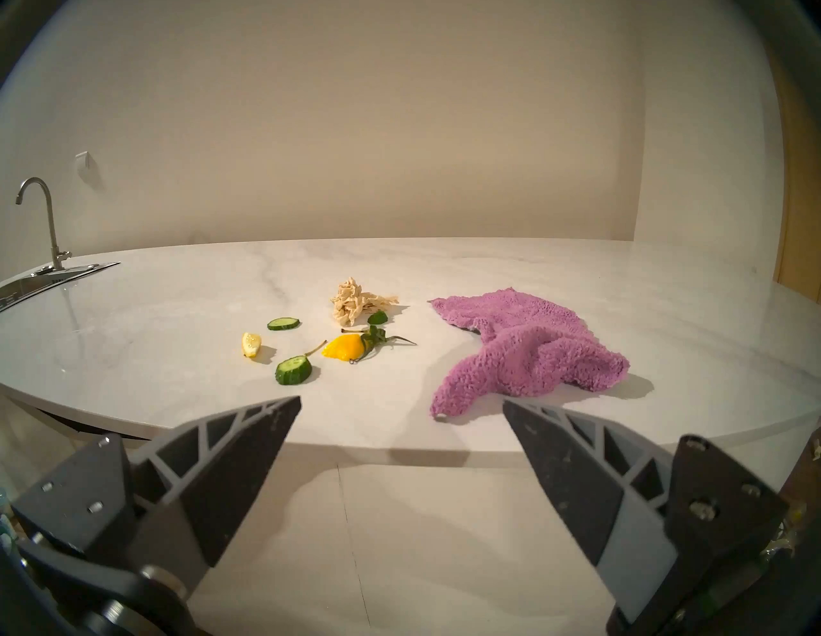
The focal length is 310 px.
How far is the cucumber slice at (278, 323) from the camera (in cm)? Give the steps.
Physical size ≈ 3.2 cm
Edge pixels: (267, 325), (300, 322)
Size in the image = √((300 - 267)² + (325 - 322)²) = 33 px
Distance from the camera = focal length · physical size / size in the image = 310 · 3.2 / 33 = 30.1 cm
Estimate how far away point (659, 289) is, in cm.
41.4
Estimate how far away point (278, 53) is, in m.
0.874
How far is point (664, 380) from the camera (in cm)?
19.9
